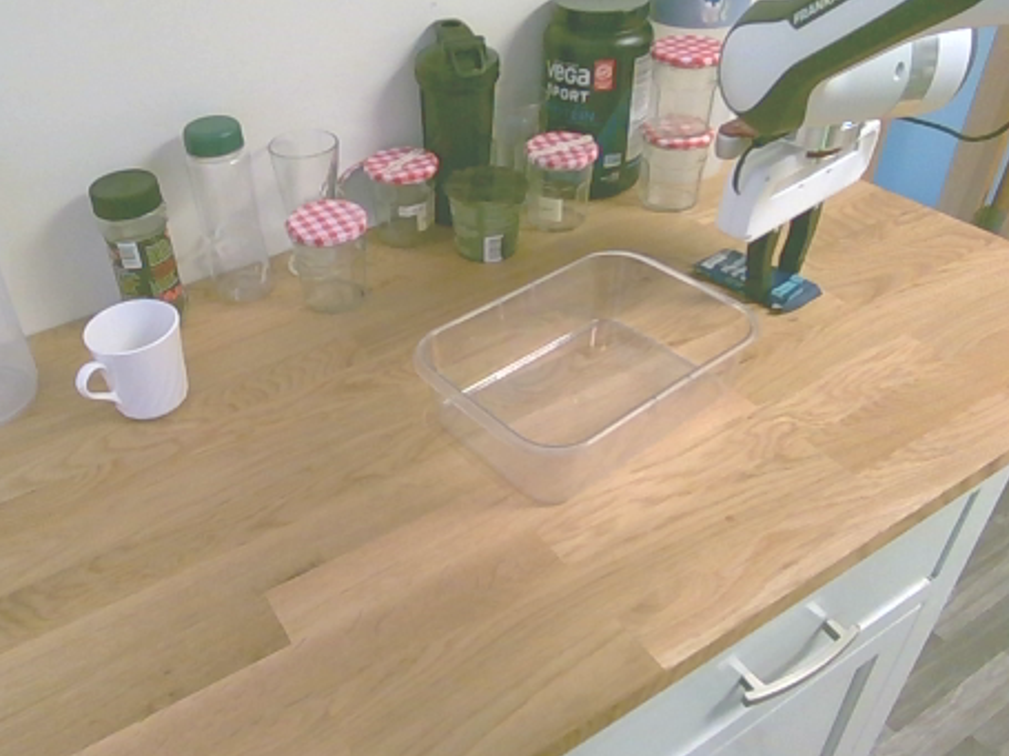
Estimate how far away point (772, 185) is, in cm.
76.2
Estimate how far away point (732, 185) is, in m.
0.76
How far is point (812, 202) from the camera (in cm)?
81.8
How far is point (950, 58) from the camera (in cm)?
61.7
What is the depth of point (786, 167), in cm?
76.0
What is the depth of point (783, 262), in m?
0.90
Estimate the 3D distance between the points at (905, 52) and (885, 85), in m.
0.02
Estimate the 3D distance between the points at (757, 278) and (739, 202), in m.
0.13
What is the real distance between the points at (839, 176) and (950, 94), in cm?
19.0
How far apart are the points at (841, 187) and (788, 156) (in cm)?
11.9
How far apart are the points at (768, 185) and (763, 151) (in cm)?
2.9
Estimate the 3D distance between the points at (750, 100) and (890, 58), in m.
0.09
